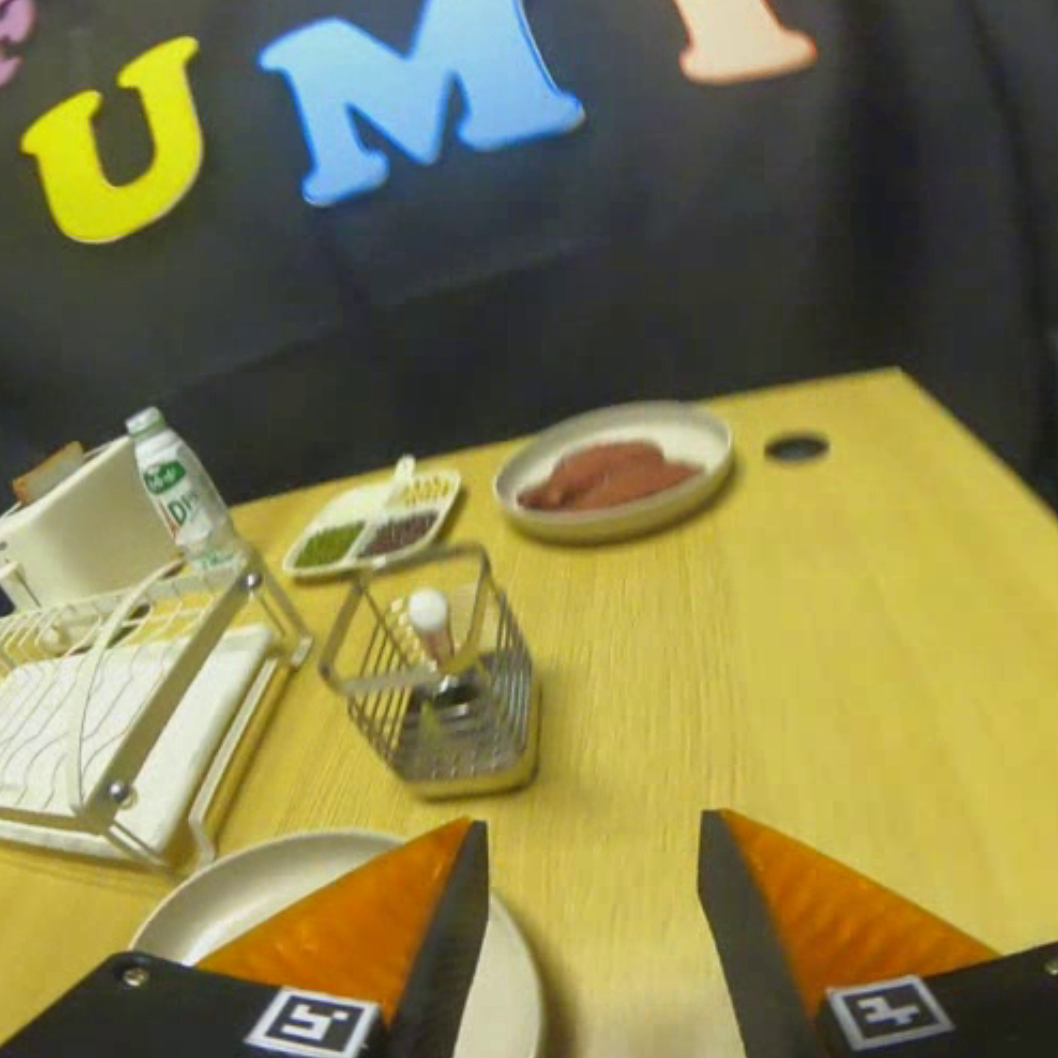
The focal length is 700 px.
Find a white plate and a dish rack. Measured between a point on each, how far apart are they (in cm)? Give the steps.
White plate: pixel (675, 427), depth ≈ 63.0 cm
Dish rack: pixel (37, 754), depth ≈ 38.6 cm
Offset in the image plane ≈ 58.5 cm
Depth offset = 63.0 - 38.6 = 24.4 cm
Distance = √(offset in the image plane² + depth offset²) = √(58.5² + 24.4²) = 63.4 cm
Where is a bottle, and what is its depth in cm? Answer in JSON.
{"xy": [180, 491], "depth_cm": 55.5}
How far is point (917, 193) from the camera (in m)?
0.63
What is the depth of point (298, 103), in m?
0.59
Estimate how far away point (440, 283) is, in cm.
72.3
